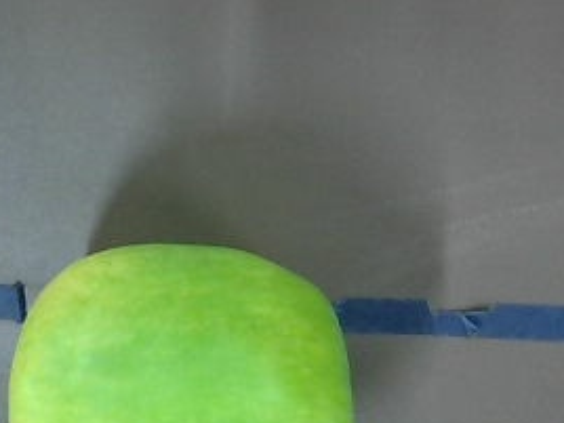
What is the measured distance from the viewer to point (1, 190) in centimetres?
23.5

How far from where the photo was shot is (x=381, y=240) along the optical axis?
0.239m

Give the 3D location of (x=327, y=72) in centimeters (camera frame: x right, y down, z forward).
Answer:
(1.0, -3.2, 22.3)

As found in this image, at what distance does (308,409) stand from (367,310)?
5.9 centimetres

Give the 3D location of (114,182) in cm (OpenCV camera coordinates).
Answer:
(-4.0, -0.7, 23.4)

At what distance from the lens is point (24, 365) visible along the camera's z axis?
193mm

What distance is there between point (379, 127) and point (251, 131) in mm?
30

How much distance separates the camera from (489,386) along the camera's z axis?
0.835ft

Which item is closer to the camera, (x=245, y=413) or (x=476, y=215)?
(x=245, y=413)

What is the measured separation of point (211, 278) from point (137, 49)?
0.193ft

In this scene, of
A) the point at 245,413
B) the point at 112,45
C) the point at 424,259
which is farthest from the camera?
the point at 424,259

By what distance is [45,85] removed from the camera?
0.224m

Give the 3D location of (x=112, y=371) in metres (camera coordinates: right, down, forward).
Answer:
(-0.032, 0.030, 0.183)

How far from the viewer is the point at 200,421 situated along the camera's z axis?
0.183m

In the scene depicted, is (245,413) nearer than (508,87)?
Yes

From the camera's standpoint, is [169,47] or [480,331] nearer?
[169,47]

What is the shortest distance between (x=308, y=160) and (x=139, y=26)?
5.0cm

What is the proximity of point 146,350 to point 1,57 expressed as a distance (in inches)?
3.26

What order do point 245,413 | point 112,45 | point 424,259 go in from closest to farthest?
point 245,413
point 112,45
point 424,259

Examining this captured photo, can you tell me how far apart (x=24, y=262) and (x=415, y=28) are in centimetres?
11.1

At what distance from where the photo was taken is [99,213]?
0.778 ft

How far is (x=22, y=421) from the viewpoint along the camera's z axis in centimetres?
19.1

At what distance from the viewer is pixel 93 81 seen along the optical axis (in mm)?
224
